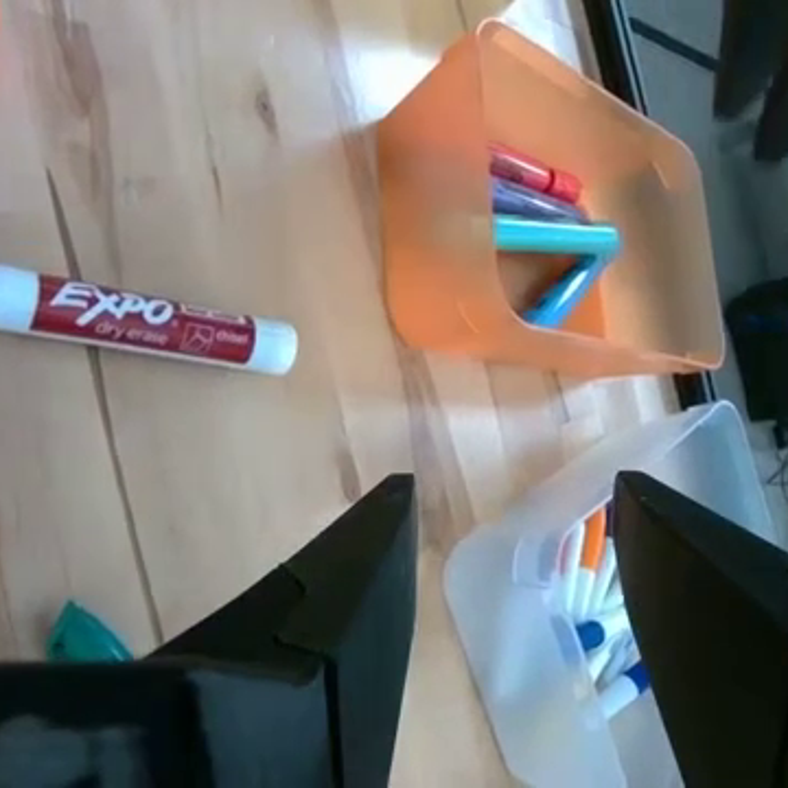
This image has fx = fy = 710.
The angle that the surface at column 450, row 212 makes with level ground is 83 deg.
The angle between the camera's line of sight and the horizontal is 49 deg.
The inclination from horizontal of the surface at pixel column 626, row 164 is 88 deg.
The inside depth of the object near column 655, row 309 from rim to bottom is 64 millimetres.
